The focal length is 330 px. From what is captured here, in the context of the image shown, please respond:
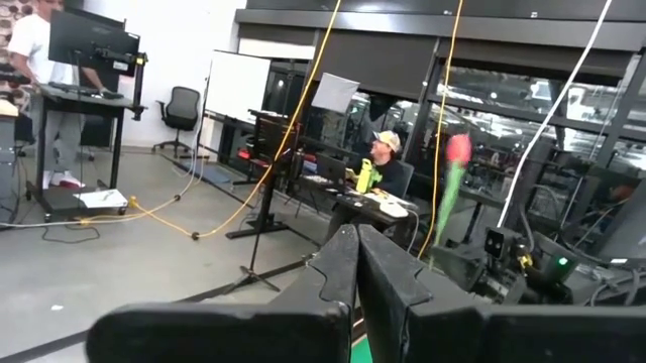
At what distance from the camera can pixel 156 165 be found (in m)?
4.256

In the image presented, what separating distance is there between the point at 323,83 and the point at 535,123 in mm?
2079

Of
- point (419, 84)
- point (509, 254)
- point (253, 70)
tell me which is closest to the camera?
point (509, 254)

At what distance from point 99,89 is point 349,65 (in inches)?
97.56

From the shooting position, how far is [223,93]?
4.486 metres

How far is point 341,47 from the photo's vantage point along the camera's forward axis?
149.83 inches

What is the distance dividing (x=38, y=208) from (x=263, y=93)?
255.8 centimetres

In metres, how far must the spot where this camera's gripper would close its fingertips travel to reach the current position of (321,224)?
3.618

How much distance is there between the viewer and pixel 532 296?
0.499 m

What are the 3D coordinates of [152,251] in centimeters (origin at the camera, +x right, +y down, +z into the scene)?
(-125.4, 48.5, 234.8)

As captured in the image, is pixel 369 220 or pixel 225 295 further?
pixel 369 220

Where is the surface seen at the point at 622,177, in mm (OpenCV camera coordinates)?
(880, -20, 958)

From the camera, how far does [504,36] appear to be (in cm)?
286.4

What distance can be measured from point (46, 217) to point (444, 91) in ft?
11.765

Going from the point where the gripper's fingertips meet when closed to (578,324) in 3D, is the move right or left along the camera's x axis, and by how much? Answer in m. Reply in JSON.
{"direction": "right", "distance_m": 0.017}

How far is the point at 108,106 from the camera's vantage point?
2481 mm

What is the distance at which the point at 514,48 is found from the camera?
2887 millimetres

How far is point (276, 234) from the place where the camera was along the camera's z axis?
3193 mm

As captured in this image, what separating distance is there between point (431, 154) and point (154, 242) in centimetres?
272.1

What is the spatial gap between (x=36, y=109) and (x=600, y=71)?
14.241 feet

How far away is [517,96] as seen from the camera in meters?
3.070

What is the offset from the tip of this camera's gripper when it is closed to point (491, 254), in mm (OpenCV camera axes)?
(247, 90, 397)

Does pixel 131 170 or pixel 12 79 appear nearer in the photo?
pixel 12 79

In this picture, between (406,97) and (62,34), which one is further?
(406,97)

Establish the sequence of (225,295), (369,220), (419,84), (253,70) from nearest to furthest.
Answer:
(225,295)
(369,220)
(419,84)
(253,70)

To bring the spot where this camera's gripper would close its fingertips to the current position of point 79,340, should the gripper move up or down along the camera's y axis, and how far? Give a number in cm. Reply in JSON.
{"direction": "down", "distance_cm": 70.2}

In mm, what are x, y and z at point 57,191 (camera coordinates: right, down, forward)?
(-2198, 52, 2635)
